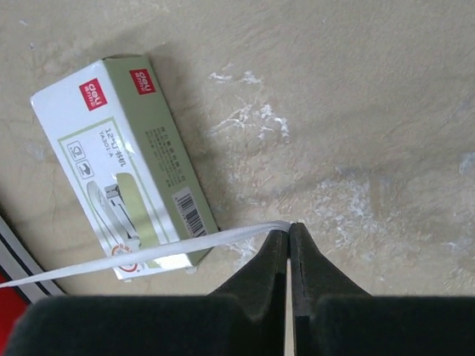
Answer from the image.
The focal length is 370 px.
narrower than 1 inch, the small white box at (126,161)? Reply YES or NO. NO
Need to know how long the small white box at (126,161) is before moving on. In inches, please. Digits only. 3.6
